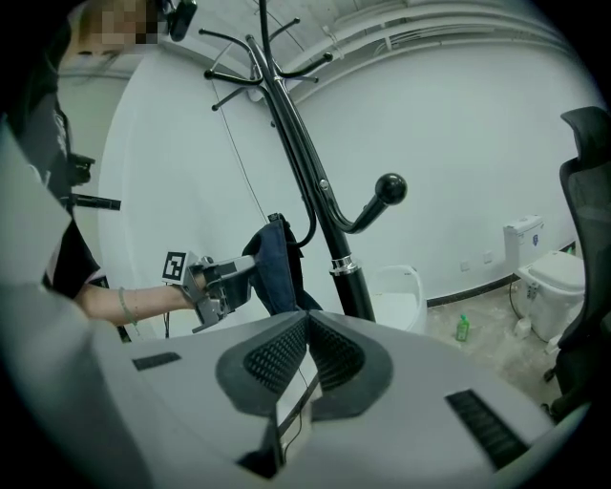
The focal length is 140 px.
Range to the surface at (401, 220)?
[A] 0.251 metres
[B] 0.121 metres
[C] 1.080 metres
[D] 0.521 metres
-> [C] 1.080 metres
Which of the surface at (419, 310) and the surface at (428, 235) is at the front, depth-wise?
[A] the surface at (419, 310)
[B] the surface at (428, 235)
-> [A] the surface at (419, 310)
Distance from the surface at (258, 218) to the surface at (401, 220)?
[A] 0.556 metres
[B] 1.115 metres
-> [B] 1.115 metres
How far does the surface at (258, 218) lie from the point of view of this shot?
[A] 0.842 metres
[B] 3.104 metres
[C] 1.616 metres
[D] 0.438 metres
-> [A] 0.842 metres
